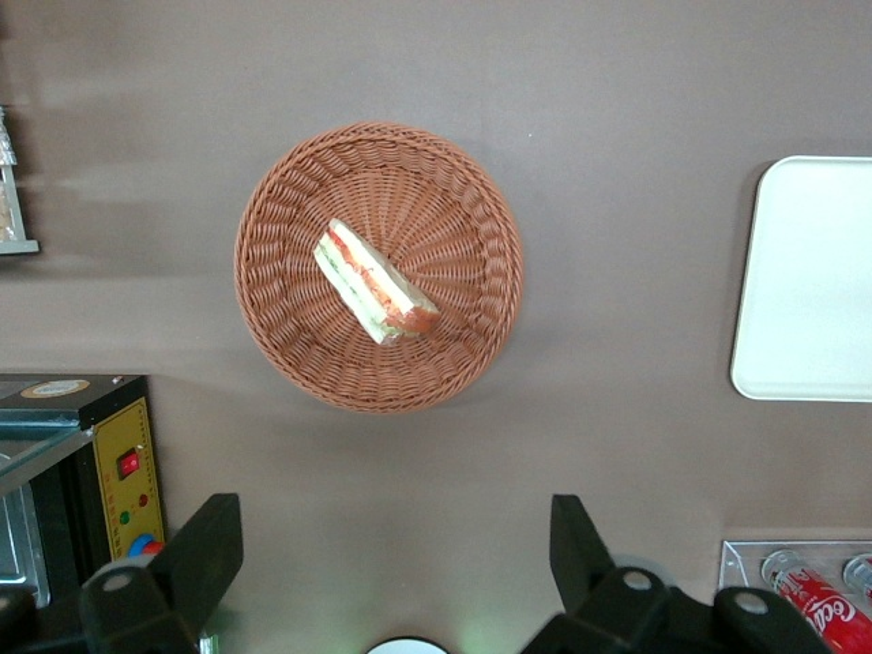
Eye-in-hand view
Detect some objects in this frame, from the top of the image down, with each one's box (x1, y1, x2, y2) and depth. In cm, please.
- wicker basket: [234, 123, 523, 413]; 55.6 cm
- white tray: [732, 157, 872, 402]; 58.6 cm
- wrapped sandwich: [313, 219, 439, 345]; 47.4 cm
- black yellow machine: [0, 375, 165, 606]; 50.9 cm
- white tray: [718, 541, 872, 617]; 65.3 cm
- red soda can: [762, 550, 872, 654]; 55.0 cm

